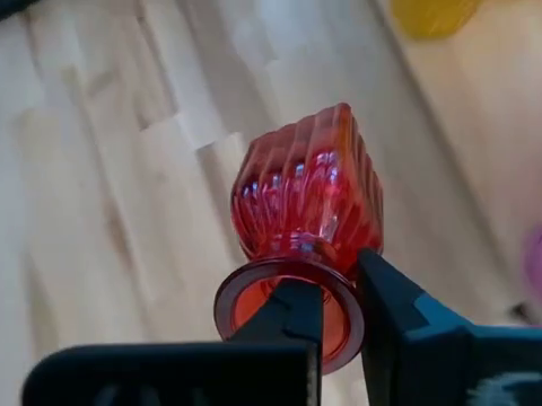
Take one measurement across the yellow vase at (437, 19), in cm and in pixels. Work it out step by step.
True size ≈ 4.9 cm
Edge pixels: (395, 19), (469, 19)
Size in pixels = 469 − 395 = 74 px
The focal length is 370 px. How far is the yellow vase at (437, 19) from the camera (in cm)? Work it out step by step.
Distance = focal length × true size / size in pixels = 370 × 4.9 / 74 = 24.5 cm
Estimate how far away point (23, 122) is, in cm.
36.7
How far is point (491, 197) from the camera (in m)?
0.24
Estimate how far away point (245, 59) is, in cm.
32.9
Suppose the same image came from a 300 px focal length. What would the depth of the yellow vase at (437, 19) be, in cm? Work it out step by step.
Distance = focal length × true size / size in pixels = 300 × 4.9 / 74 = 19.9 cm
